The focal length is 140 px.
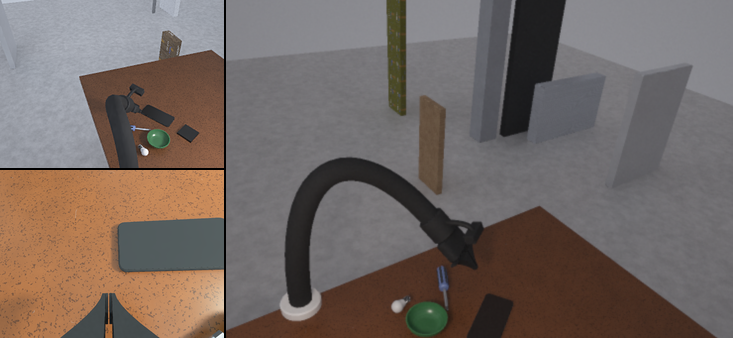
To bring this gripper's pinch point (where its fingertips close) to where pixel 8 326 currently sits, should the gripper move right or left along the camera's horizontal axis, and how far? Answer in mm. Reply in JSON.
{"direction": "left", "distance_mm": 120}

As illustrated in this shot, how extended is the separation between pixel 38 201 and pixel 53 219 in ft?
0.166

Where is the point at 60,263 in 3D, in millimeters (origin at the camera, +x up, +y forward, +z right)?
(-13, 187, -71)

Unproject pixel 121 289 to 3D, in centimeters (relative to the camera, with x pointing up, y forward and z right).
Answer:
(-4.4, 16.8, 1.2)

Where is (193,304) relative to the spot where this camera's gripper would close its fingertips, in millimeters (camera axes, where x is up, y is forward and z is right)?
(-25, 56, 97)

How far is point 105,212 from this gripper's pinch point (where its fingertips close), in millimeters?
151

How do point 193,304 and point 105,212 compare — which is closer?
point 193,304

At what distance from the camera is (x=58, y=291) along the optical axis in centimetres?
17.2

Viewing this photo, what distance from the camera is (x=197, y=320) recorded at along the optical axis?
15.0 cm

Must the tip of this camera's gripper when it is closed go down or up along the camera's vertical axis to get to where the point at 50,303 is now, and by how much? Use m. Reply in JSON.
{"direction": "down", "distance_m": 0.029}

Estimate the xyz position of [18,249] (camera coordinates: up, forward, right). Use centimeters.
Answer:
(0.7, 20.0, -13.8)

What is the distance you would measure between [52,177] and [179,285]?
28.0cm

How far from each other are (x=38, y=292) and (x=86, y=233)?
10.2 centimetres

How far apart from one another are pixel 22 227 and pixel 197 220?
263 millimetres

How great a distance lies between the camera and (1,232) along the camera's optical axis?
0.213 m

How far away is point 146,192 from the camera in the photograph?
8.79 inches

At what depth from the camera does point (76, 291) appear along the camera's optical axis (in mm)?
171

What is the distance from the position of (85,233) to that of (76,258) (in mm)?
42

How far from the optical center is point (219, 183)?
0.220 meters

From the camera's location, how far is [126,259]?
0.568ft

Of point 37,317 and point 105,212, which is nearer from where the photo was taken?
point 37,317

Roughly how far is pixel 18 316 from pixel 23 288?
0.110 feet

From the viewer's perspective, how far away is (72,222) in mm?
211

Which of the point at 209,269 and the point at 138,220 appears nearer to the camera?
the point at 209,269

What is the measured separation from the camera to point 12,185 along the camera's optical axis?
0.827ft
